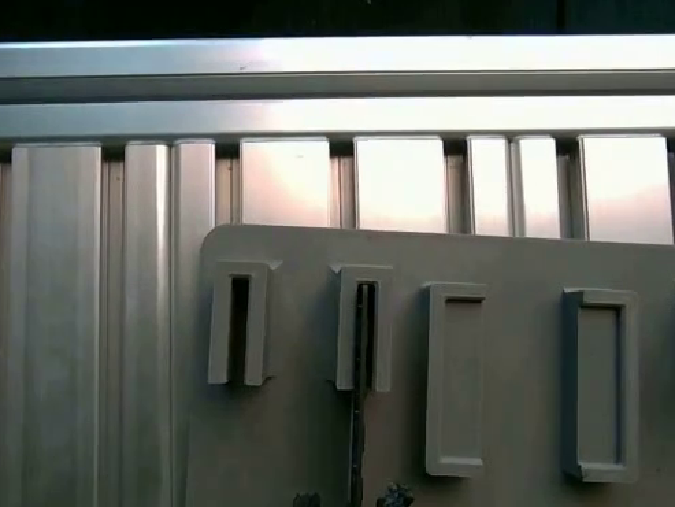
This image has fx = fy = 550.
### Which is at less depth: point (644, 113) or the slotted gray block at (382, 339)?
slotted gray block at (382, 339)

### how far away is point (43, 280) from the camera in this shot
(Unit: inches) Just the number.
6.9

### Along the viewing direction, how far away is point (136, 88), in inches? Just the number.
7.3

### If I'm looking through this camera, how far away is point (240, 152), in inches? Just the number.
7.3

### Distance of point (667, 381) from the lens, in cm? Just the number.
18.4

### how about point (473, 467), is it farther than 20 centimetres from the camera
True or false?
False

